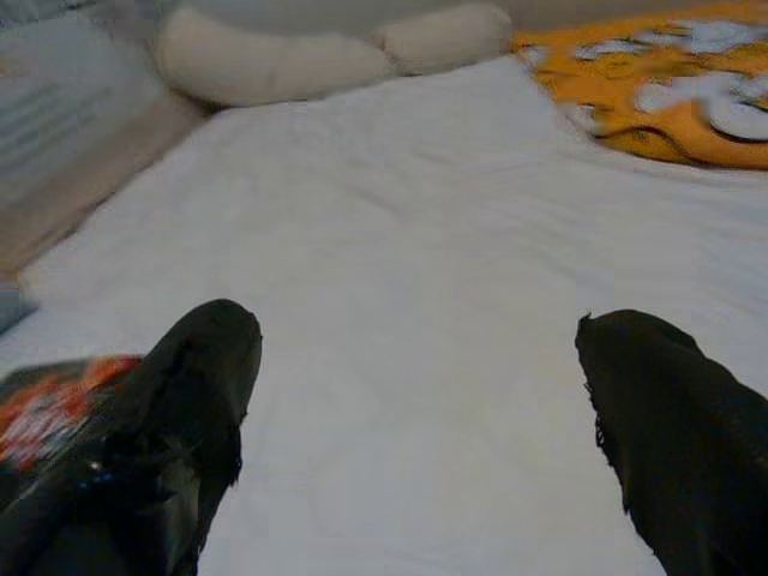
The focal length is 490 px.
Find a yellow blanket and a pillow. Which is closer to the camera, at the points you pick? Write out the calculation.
Yellow blanket: at (670, 87), depth ~ 66.8 cm
Pillow: at (465, 35), depth ~ 99.1 cm
Compare the depths: 66.8 < 99.1
Closer: yellow blanket
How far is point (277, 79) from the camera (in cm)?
102.7
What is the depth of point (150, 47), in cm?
101.4
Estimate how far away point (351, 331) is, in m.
0.401
